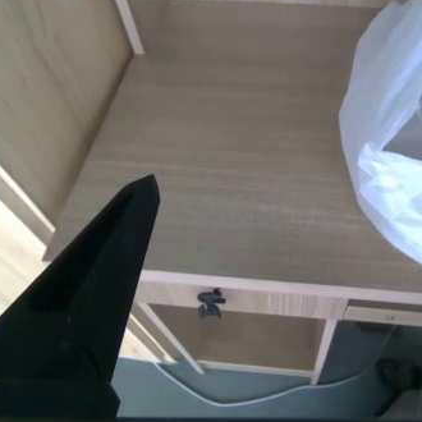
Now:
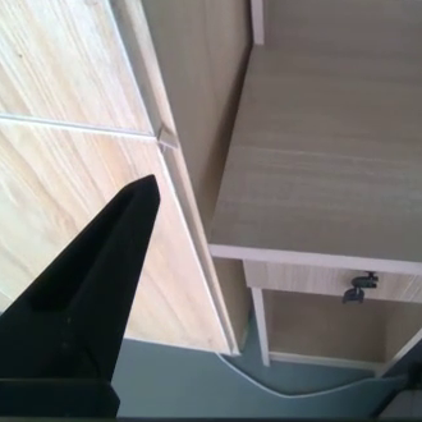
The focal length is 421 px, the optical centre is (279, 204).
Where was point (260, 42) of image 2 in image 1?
[140, 52]
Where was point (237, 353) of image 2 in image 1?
[172, 362]
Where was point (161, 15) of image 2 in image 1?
out of view
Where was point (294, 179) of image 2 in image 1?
hidden
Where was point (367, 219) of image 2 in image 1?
[207, 233]
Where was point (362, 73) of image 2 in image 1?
[238, 82]
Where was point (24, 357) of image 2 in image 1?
on the gripper
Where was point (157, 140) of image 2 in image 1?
out of view
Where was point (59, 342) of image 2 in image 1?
on the gripper
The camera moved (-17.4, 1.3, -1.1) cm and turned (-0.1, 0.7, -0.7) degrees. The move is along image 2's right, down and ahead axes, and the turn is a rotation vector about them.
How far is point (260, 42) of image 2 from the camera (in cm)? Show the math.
Match in image 1: (140, 52)
Lens distortion: small
Corrected for the turn = (140, 52) rotated by (0.1, -0.7, 0.7) degrees = (136, 49)
Shift in x = 136 - 260 = -124 px
Pixels from centre = 136 - 279 = -143 px
Depth = (focal length * move right - pixels from centre * move ahead) / shift = (421 * (-17.4) - (-143) * (-1.1)) / (-124) = (-7325.4 - 157.3) / (-124) = -7482.7 / (-124) = 60.3 cm
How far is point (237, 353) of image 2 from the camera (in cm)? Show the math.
Match in image 1: (172, 362)
Lens distortion: small
Corrected for the turn = (172, 362) rotated by (0.1, -0.7, 0.7) degrees = (165, 360)
Shift in x = 165 - 237 = -72 px
Pixels from centre = 165 - 279 = -114 px
Depth = (focal length * move right - pixels from centre * move ahead) / shift = (421 * (-17.4) - (-114) * (-1.1)) / (-72) = (-7325.4 - 125.4) / (-72) = -7450.8 / (-72) = 103.5 cm
